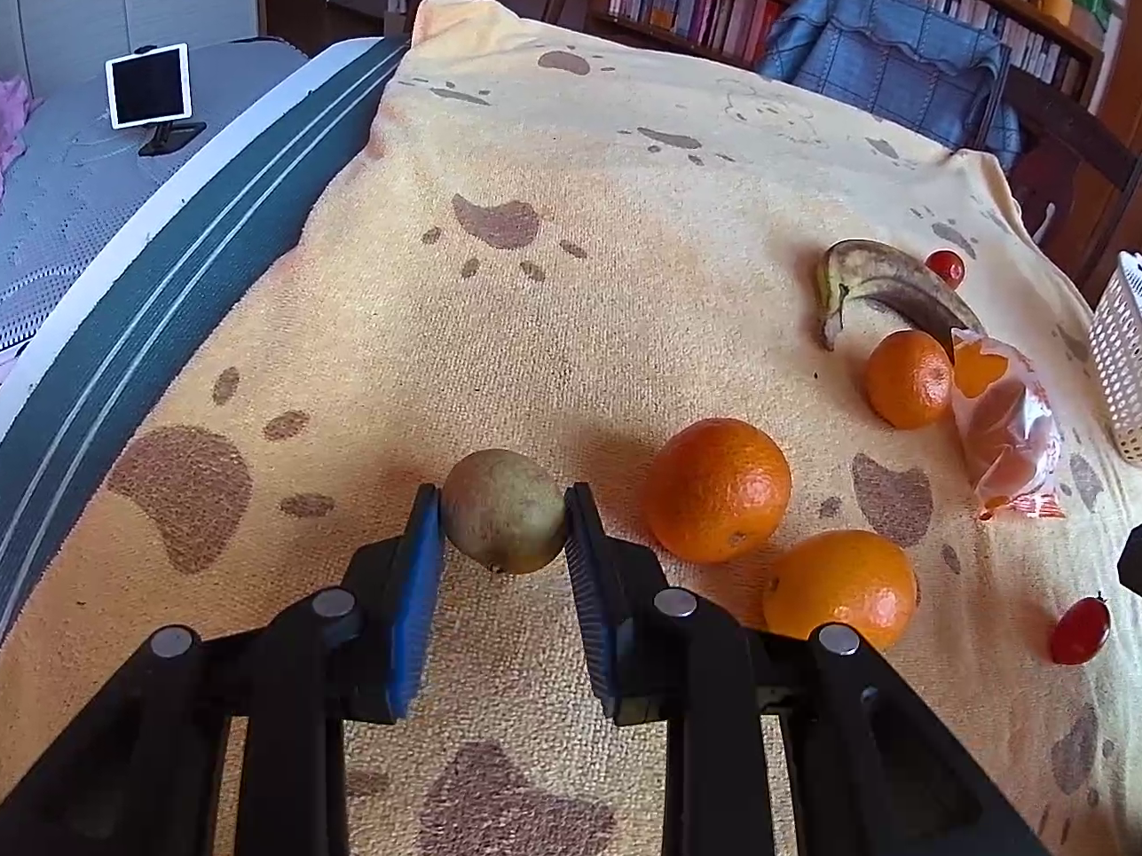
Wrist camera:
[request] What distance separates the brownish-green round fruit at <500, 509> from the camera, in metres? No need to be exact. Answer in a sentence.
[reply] Along the camera's viewing axis, the brownish-green round fruit at <500, 509> is 0.11 metres out.
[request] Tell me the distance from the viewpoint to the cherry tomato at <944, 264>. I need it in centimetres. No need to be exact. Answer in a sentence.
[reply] In camera coordinates, the cherry tomato at <944, 264> has a depth of 25 centimetres.
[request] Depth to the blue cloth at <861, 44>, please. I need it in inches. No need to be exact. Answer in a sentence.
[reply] The estimated depth of the blue cloth at <861, 44> from the camera is 34 inches.
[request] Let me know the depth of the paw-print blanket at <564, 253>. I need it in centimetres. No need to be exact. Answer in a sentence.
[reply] The distance between the lens and the paw-print blanket at <564, 253> is 23 centimetres.
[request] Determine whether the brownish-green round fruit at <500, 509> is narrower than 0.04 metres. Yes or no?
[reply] yes
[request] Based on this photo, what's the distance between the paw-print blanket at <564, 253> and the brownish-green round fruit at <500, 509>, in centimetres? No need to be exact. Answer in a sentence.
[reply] The straight-line distance between the paw-print blanket at <564, 253> and the brownish-green round fruit at <500, 509> is 15 centimetres.
